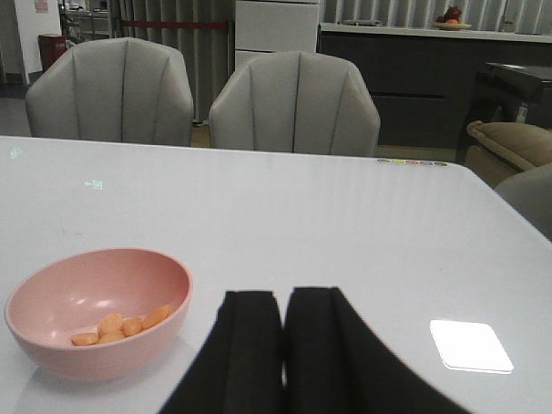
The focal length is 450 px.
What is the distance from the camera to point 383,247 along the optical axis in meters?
0.565

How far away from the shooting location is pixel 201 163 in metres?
0.825

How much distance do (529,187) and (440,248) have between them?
0.257 metres

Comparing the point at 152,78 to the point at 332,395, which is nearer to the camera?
the point at 332,395

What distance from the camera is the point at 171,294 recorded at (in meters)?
0.394

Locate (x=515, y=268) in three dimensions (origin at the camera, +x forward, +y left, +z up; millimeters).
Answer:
(535, -281, -72)

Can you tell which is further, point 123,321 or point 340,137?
point 340,137

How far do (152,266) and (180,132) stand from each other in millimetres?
902

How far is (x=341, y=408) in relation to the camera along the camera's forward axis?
0.073m

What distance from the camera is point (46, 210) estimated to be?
0.615 metres

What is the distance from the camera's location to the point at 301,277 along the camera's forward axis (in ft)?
1.611

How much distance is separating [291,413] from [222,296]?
0.385m

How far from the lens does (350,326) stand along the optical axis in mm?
93

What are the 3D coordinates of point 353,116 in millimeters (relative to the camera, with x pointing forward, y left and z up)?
(1208, -210, 244)

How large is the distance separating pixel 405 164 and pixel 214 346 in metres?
0.840

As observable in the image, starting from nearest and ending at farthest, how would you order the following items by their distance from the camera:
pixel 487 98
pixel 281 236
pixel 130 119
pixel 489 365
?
pixel 489 365 → pixel 281 236 → pixel 130 119 → pixel 487 98

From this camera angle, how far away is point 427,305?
0.456 m

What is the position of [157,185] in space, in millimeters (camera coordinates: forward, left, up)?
(715, 190, 34)

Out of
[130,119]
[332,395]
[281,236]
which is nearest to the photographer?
[332,395]

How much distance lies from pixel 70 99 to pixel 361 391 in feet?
4.582

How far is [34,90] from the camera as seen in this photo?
1.230 m

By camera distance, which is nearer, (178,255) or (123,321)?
(123,321)

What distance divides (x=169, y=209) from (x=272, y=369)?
577 millimetres
